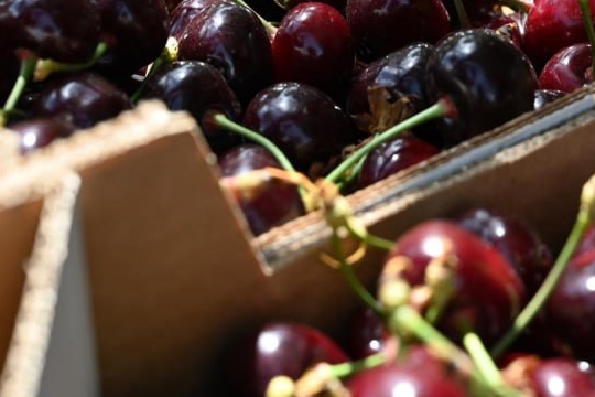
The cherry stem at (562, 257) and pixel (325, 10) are 11.0 cm apart.
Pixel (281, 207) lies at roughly 42.0 cm from the camera.
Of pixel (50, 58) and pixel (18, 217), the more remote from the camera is pixel (50, 58).
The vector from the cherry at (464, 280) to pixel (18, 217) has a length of 8.2 cm.
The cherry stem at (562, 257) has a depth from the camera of 38.7 cm.
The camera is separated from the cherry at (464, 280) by 37.8 cm.
